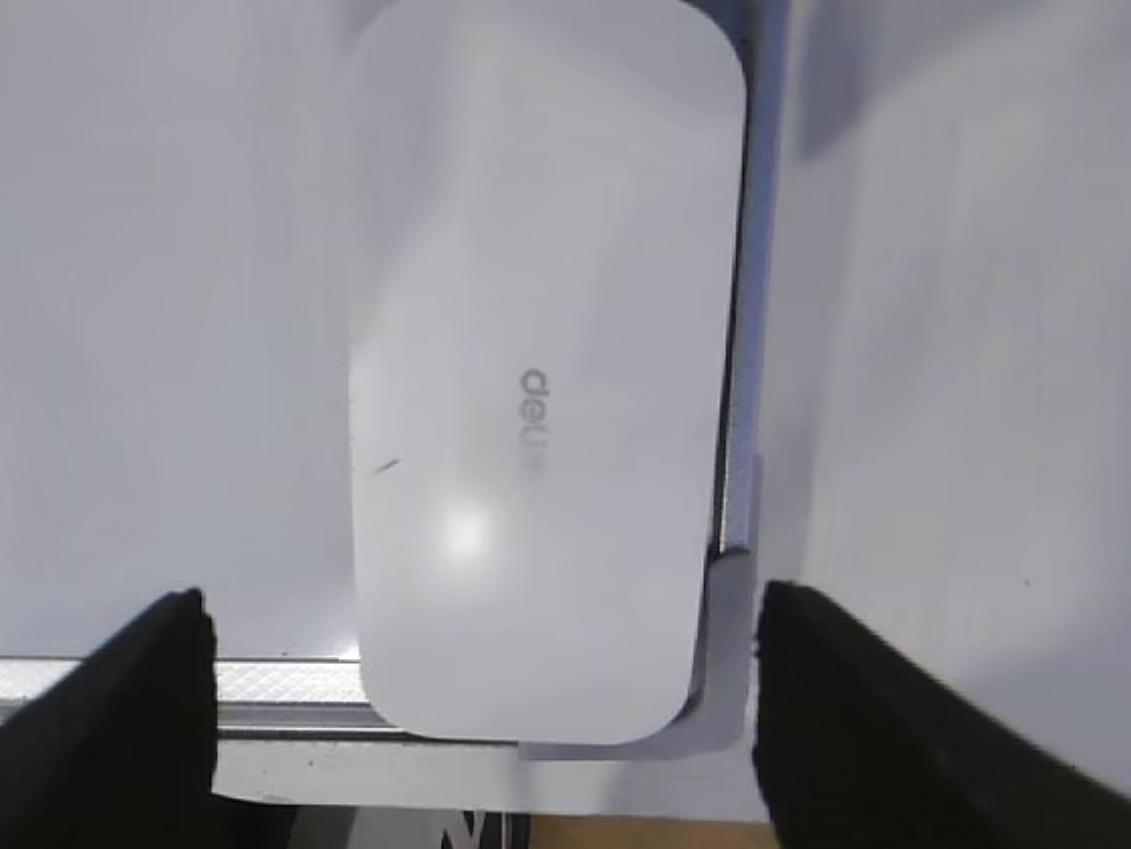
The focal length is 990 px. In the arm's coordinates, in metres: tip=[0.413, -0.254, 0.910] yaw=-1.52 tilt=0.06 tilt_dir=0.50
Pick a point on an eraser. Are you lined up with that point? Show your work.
Eraser: pixel (537, 382)
Spot straight below the gripper: (483, 493)
Offset right in the image ~ 0.009 m
Offset up in the image ~ 0.019 m
Image right, in the arm's axes = (cos(yaw), sin(yaw)) = (cos(-1.52), sin(-1.52)) = (0.051, -0.999)
Image up, in the arm's axes = (-sin(yaw), cos(yaw)) = (0.999, 0.051)
Move = offset right * image right + offset up * image up = 0.009 * (0.051, -0.999) + 0.019 * (0.999, 0.051) = (0.019, -0.008) m
Goal = tip + move = (0.413, -0.254) + (0.019, -0.008) = (0.432, -0.262) m
Distance to move = sqrt(0.019**2 + (-0.008)**2) = 0.021 m
Lined up (within 0.02 m)? 0.021 >= 0.02, so no
